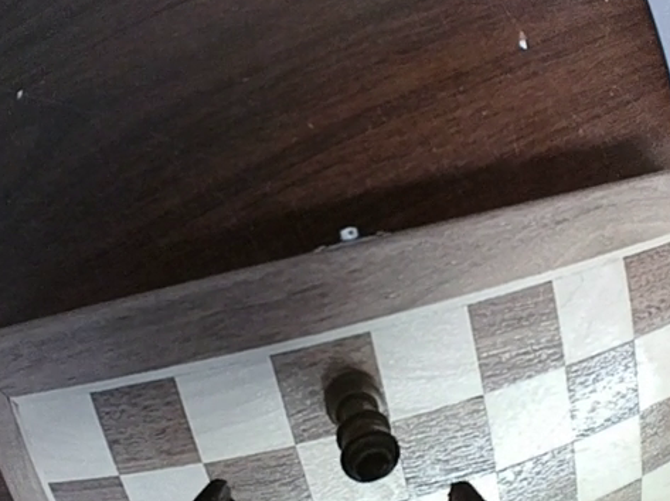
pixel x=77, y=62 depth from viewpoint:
0.156 m
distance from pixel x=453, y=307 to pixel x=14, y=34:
0.201 m
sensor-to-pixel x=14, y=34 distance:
0.154 m
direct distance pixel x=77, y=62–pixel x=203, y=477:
0.157 m
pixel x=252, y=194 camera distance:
0.162 m
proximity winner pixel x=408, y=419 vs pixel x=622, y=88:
pixel x=408, y=419
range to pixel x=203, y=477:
0.137 m
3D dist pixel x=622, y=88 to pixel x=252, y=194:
0.159 m
